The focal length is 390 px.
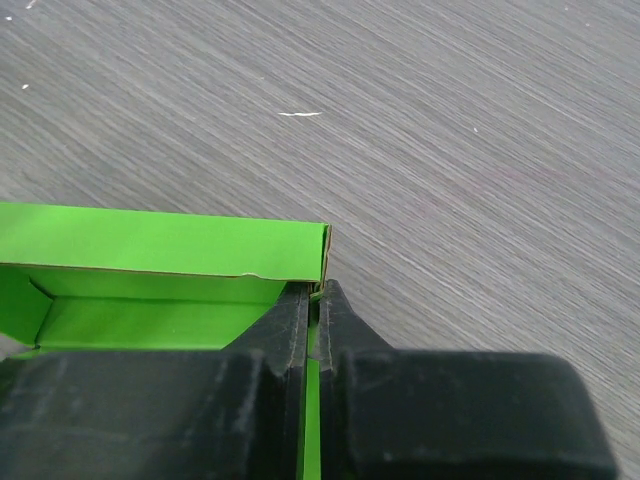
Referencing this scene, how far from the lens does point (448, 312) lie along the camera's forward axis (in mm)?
203

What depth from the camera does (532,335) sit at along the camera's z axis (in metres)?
0.204

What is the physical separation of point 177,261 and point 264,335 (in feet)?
0.133

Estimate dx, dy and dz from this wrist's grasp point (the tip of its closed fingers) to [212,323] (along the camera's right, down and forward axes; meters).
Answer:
(-0.044, 0.018, 0.019)

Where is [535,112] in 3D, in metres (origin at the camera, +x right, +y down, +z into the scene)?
(0.145, -0.086, 0.263)

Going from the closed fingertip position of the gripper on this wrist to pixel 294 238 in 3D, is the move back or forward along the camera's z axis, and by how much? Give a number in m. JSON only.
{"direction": "back", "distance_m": 0.027}

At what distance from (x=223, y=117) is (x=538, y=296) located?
0.675 feet

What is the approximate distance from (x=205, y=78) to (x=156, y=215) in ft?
0.499

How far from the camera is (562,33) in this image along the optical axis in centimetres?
29.6

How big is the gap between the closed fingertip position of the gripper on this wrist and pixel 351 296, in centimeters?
5.5

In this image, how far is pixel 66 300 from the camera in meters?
0.169

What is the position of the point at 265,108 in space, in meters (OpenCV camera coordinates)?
(-0.034, -0.080, 0.237)

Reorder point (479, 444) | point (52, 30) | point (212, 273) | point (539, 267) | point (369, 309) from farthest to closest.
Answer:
1. point (52, 30)
2. point (539, 267)
3. point (369, 309)
4. point (212, 273)
5. point (479, 444)

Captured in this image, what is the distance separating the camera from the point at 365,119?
243 mm

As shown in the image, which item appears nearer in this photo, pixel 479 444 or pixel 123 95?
pixel 479 444

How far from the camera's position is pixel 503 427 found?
31mm

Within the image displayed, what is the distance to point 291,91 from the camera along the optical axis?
0.245 m

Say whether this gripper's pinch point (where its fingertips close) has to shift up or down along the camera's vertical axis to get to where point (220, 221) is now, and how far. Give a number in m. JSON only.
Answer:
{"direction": "up", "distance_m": 0.024}

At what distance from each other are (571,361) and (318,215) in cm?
18.4

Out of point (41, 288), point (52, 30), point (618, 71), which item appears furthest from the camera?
point (618, 71)

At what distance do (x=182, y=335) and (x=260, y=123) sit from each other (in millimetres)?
130

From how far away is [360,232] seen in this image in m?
0.214

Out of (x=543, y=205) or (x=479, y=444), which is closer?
(x=479, y=444)

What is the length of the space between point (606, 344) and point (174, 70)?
293 millimetres

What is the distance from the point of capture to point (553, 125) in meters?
0.260

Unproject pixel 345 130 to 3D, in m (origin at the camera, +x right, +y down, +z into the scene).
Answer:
(0.015, -0.066, 0.238)

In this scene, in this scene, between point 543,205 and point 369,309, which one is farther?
point 543,205
